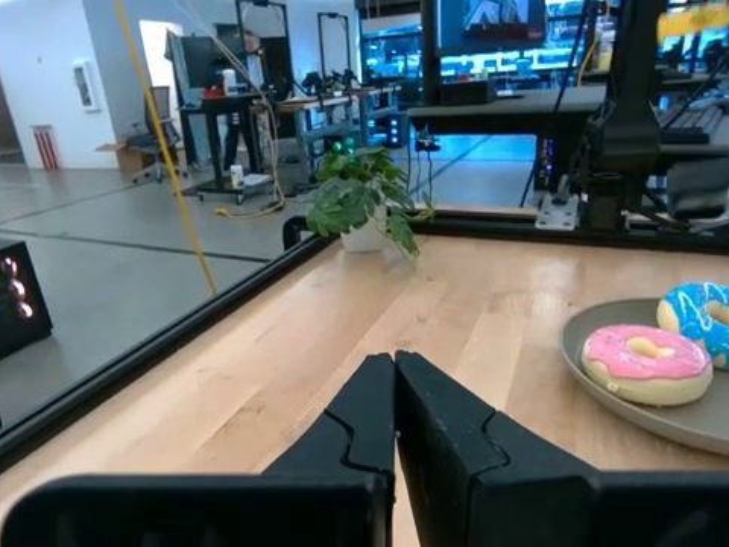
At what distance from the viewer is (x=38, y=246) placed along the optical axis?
12.290ft

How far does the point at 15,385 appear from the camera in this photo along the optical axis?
1967mm

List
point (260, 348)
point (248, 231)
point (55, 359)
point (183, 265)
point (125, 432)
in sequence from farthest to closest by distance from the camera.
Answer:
point (248, 231) > point (183, 265) > point (55, 359) > point (260, 348) > point (125, 432)

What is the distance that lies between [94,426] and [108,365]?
68 millimetres

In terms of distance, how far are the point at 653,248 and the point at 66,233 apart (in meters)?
4.466

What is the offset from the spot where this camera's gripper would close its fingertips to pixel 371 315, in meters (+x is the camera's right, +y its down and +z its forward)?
(0.002, 0.025, 0.427)

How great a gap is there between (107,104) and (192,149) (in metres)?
1.355

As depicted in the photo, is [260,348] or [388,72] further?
[388,72]

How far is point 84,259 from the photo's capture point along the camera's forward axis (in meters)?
3.411

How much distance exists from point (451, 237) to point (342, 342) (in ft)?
1.120

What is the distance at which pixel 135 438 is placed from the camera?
36.9cm

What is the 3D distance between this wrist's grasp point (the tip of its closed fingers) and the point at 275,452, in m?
0.270

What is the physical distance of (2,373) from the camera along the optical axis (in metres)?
2.063

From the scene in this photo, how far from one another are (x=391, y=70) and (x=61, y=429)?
15.209 feet

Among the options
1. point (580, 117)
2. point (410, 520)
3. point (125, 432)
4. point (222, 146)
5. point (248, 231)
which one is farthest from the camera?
point (222, 146)

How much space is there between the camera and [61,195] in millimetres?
5055

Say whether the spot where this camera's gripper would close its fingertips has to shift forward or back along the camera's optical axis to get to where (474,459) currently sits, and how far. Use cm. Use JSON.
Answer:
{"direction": "back", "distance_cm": 4.8}

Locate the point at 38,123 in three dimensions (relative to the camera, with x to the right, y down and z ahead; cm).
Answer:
(-369.3, -169.6, 537.6)

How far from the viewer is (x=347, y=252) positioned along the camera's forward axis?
0.738 metres

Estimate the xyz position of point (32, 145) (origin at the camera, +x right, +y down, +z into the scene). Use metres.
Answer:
(-3.793, -1.467, 5.417)

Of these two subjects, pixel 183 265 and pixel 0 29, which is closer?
pixel 183 265

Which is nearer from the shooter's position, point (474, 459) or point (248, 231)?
point (474, 459)

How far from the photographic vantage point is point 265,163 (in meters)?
4.664

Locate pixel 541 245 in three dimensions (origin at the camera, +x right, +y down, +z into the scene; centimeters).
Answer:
(24.9, -4.0, 70.7)

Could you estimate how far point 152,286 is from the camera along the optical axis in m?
2.879

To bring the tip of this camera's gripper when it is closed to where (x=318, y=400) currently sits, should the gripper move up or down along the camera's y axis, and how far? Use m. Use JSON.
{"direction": "down", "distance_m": 0.084}

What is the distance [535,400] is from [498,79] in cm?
125.5
